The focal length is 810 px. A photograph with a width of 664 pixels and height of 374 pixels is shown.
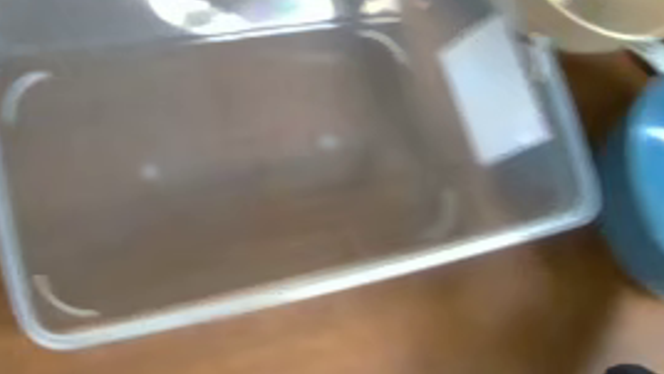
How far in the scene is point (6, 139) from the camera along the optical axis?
43.9 cm

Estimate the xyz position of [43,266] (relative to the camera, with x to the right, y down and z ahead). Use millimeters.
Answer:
(-159, 44, 429)

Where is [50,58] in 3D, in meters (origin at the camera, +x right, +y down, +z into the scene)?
(-0.169, -0.077, 0.461)

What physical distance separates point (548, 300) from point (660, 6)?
0.232m

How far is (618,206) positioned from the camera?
1.842 feet

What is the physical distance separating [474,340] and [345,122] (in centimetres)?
15.9

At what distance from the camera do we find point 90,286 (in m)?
0.438

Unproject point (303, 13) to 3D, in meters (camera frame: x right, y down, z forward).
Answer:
(-0.020, -0.115, 0.529)

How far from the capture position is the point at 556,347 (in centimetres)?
55.1

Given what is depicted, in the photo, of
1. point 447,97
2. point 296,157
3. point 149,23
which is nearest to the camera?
point 149,23

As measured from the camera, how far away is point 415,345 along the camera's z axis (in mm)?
511

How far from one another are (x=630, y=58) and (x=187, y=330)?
41.0 centimetres

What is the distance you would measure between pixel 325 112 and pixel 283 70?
3.9cm

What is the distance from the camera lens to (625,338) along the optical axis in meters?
0.576

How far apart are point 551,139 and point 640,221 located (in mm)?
107

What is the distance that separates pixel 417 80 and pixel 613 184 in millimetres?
145

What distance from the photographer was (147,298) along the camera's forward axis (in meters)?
0.449

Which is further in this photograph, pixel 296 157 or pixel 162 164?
pixel 296 157

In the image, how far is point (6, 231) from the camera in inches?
13.18

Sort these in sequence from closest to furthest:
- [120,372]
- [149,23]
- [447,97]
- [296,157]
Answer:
[120,372]
[149,23]
[296,157]
[447,97]

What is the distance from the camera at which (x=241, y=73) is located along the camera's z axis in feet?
1.680

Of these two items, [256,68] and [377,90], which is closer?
[256,68]

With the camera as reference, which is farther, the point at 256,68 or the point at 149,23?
the point at 256,68
